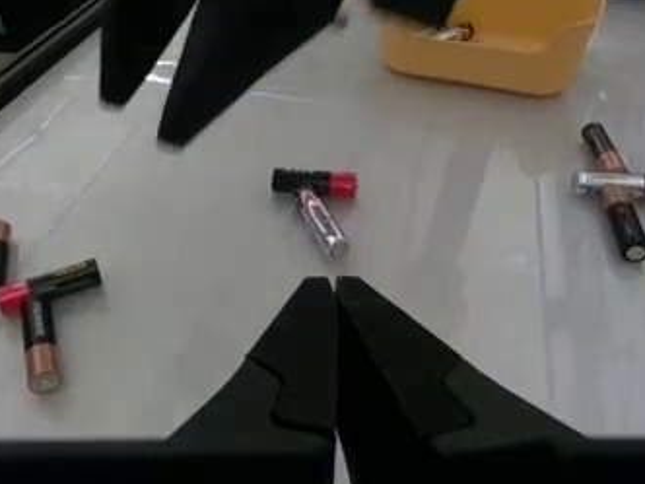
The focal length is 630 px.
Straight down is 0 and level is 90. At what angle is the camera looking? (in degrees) 47 deg.
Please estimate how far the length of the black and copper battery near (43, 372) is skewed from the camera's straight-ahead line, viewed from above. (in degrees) 25 deg.
